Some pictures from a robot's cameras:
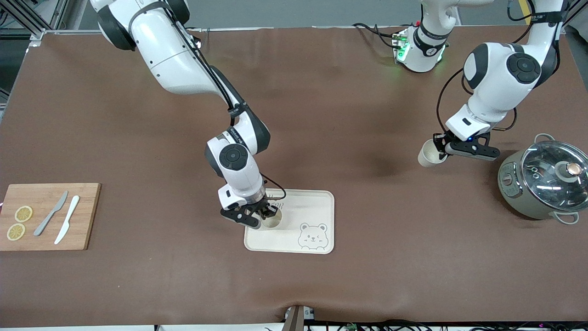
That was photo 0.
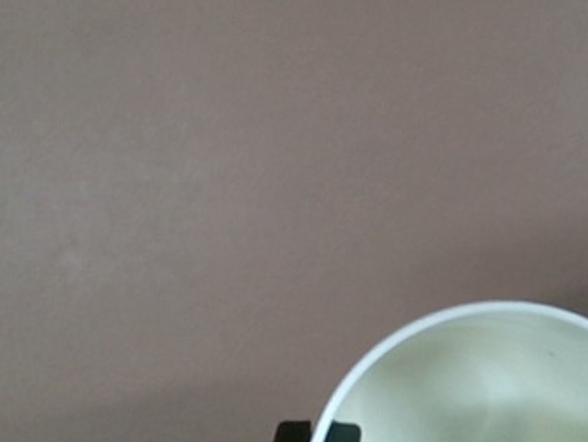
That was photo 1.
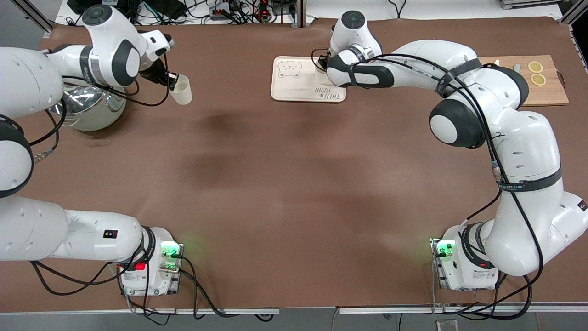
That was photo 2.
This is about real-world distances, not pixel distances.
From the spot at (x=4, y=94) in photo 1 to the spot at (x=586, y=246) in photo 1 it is 0.281 meters.
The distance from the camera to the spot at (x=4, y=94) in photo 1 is 0.358 meters.
